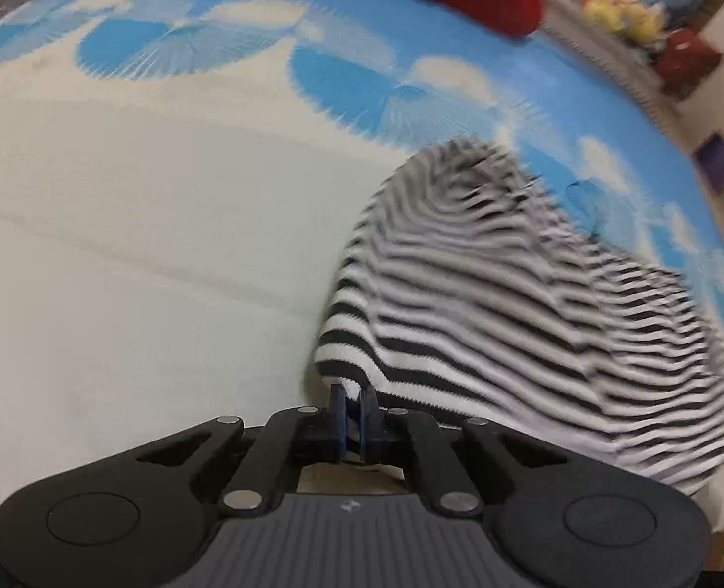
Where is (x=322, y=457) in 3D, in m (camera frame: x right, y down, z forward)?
(-0.011, 0.046, 0.097)

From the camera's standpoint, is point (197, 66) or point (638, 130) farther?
point (638, 130)

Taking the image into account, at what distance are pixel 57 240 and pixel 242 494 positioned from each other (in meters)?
0.26

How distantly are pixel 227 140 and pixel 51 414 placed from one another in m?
0.26

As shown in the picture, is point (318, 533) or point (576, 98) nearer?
point (318, 533)

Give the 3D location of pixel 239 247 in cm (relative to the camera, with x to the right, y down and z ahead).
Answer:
(-8.6, -3.4, 24.9)

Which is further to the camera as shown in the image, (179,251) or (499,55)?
(499,55)

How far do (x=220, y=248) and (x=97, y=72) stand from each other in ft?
0.97

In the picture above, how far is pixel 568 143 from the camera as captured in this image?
0.50 m

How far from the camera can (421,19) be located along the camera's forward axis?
53.9 cm

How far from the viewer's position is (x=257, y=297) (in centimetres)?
23.8

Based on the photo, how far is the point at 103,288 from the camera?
205 millimetres

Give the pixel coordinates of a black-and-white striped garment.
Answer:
(513, 291)

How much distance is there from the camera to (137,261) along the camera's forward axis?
22.0 cm

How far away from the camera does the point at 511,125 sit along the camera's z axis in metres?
0.45

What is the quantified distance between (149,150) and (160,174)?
0.03m

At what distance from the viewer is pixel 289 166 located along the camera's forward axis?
29.2cm

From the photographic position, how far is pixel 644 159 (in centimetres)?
65.8
